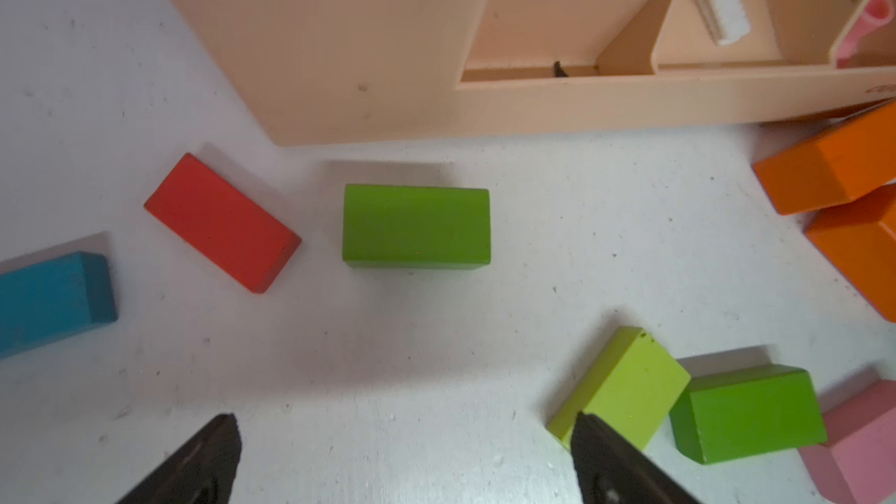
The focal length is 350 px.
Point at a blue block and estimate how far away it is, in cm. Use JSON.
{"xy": [16, 308], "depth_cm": 13.9}
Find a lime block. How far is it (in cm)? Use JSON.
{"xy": [624, 386], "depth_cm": 15.0}
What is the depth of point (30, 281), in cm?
14.0
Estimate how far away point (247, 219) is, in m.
0.150
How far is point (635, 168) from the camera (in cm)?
18.1
